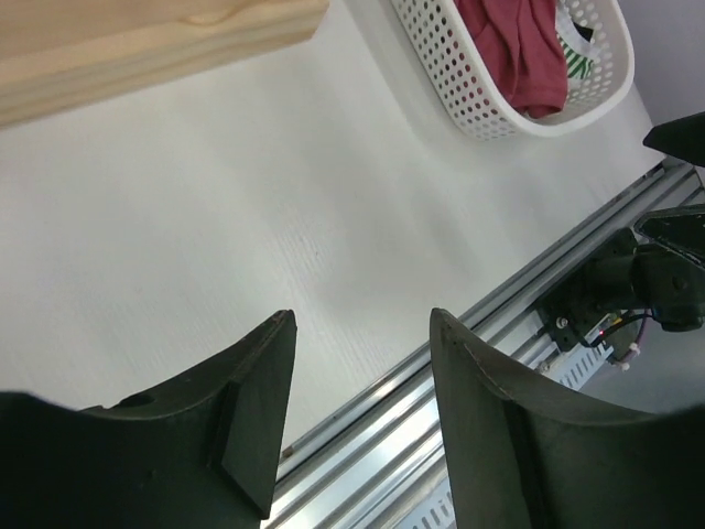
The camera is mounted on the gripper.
> whats the distance gripper tips -> the dark red garment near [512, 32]
(in millimeters)
409 mm
> What is the lateral distance, with direction, from the gripper tips to the white basket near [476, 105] (millimeters)?
right: 109 mm
> How far should I advance the hand so its fingertips are level with the white basket (millimeters)?
300 mm
